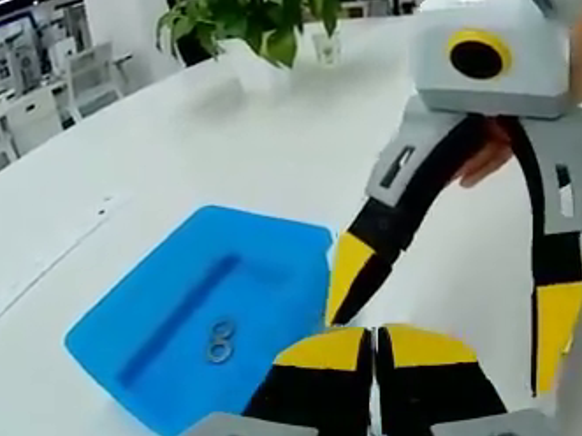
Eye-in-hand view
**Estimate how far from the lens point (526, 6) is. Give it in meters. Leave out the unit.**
0.103

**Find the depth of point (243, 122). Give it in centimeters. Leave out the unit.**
61.5

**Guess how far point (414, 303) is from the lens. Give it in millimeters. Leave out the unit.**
243

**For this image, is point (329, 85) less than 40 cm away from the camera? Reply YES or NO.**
NO

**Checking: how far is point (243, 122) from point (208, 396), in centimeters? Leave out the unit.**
48.6

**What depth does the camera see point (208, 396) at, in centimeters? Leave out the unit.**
21.3

